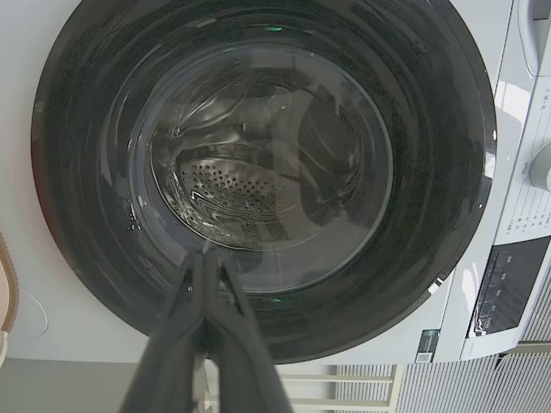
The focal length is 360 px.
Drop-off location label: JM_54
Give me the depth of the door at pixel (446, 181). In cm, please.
36.2cm.

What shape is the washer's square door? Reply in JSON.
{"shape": "round", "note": "the door is not square"}

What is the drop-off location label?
The drop-off location label is JM_54.

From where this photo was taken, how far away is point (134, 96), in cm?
33.0cm.

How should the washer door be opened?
Pull gently at its rim.

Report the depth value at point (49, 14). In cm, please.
29.3cm.

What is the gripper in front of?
It is in front of a white front-loading washing machine.

